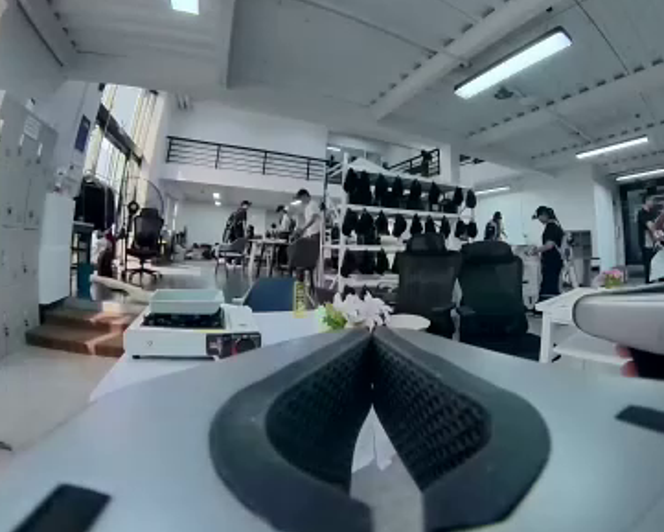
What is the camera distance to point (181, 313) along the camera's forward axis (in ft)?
2.447

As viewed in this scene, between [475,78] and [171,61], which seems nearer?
[475,78]

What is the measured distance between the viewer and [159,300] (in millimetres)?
716

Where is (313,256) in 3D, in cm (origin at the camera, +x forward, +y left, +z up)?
(375.5, 24.6, 11.6)

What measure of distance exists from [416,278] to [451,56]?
6.386 ft

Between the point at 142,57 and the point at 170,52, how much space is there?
1.308 feet

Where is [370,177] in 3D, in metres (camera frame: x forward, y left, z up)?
(2.801, -0.401, 0.921)

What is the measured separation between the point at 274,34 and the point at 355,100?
1.474 m

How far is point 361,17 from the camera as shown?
5.261 feet

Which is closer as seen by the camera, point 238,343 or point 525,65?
point 238,343

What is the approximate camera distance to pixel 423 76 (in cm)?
222.0

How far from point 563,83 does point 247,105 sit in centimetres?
370.8

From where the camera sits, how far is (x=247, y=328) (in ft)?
2.455

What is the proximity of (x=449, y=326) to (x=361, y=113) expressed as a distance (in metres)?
2.832

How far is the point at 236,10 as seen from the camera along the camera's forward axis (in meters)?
1.618

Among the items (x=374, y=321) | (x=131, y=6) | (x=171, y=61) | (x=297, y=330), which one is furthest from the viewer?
(x=171, y=61)

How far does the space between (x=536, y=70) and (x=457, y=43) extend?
3.477 feet

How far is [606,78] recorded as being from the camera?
168.9 centimetres

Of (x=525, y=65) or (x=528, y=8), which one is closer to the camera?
(x=528, y=8)

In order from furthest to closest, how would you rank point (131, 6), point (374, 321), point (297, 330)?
1. point (131, 6)
2. point (297, 330)
3. point (374, 321)

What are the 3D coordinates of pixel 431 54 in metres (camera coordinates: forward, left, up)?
(2.003, -0.921, 1.966)

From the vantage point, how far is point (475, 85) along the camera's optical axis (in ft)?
6.253

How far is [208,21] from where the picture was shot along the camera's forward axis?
1739 millimetres
